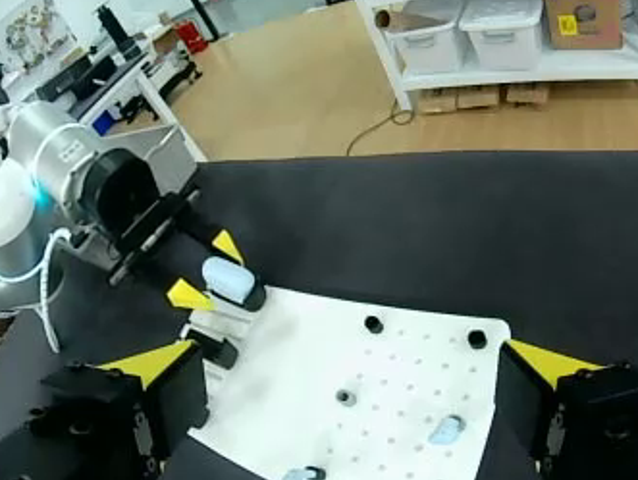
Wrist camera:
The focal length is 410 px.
[INFO] the point at column 243, row 133 to the board at column 371, row 432 straight line: 2.263 meters
[INFO] the board at column 371, row 432 depth from viewpoint: 0.255 meters
[INFO] the point at column 184, row 388 observed depth: 0.095 meters
[INFO] lens-to-point at column 245, row 426 distance: 0.299 meters
[INFO] farthest of the point at column 232, row 143 and the point at column 301, row 320: The point at column 232, row 143
